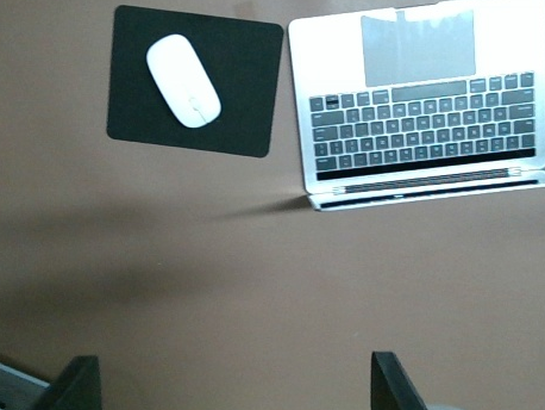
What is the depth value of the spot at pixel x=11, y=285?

Approximately 61.6 cm.

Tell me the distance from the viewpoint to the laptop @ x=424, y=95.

About 55.5 cm from the camera.

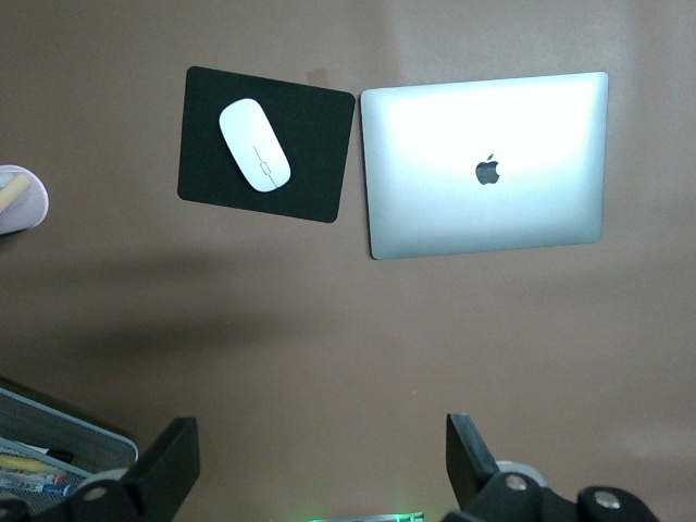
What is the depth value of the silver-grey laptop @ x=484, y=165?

Approximately 52.9 cm.

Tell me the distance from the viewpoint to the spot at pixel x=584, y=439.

About 62.6 cm from the camera.

